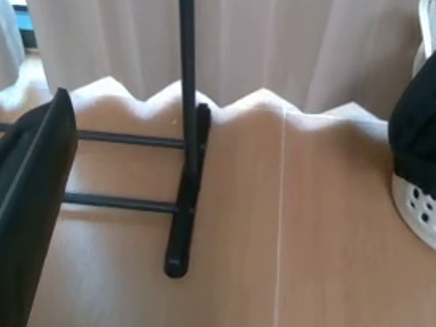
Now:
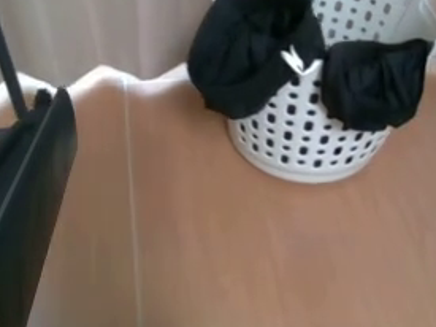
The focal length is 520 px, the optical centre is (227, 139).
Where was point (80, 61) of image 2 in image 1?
[246, 81]
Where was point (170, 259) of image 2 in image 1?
[311, 318]
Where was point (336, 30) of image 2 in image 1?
out of view
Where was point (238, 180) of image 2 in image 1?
[395, 245]
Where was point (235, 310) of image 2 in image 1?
out of view
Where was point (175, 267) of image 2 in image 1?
out of view
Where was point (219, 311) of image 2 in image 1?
out of view
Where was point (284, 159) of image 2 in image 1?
out of view
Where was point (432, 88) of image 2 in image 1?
out of view
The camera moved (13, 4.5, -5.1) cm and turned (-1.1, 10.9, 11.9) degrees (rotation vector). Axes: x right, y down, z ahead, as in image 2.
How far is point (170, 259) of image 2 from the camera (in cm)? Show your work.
Same point in image 1: (311, 318)
Lens distortion: small
With the camera's turn undone = (311, 318) rotated by (1.1, -10.9, -11.9) degrees = (245, 293)
Parallax in x = 245 − 170 = 75 px
Pixels from centre = 245 − 227 = 18 px
Depth = (focal length × move right − pixels from centre × move ahead) ÷ parallax = (520 × 13 − 18 × (-5.1)) ÷ 75 = (6760 − (-91.8)) ÷ 75 = 6851.8 ÷ 75 = 91.4 cm
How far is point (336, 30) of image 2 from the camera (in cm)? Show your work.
Same point in image 1: out of view, so can't triangulate
Depth ≈ 113.0 cm
